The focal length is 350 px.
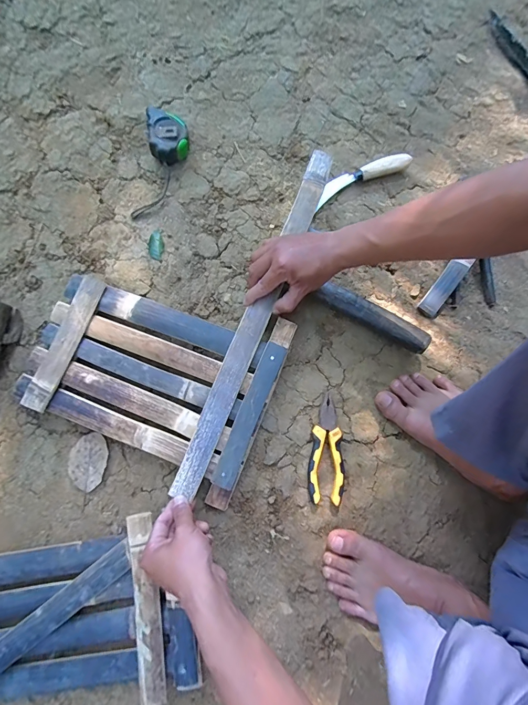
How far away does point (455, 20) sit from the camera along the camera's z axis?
663 mm

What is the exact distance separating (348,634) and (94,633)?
0.35 metres

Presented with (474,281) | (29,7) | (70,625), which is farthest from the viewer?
(29,7)

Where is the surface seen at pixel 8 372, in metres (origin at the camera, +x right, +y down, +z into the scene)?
(-0.397, 0.031, 0.544)

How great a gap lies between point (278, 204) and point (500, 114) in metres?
0.45

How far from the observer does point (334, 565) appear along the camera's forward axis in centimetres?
49.0

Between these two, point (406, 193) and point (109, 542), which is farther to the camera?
point (406, 193)

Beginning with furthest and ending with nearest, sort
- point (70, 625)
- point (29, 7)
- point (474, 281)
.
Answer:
point (29, 7) → point (474, 281) → point (70, 625)

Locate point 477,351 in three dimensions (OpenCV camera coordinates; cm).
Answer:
(34.4, -0.1, 56.4)

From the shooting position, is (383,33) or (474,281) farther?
(383,33)

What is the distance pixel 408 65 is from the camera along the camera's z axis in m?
0.64

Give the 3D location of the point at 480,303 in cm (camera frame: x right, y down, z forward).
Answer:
(36.1, -8.1, 58.3)

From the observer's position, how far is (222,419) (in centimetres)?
48.6

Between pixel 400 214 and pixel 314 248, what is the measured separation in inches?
4.42

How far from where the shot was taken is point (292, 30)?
662 mm

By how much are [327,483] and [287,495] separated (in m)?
0.06

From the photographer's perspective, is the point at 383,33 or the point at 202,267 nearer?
the point at 202,267

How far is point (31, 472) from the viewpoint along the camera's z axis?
51.6 centimetres

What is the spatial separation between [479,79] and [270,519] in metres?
0.86

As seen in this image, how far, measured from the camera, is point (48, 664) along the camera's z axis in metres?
0.46

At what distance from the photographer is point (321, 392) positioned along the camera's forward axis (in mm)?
531

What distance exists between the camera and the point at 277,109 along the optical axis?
0.63 metres

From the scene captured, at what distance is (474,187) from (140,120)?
57.3 cm
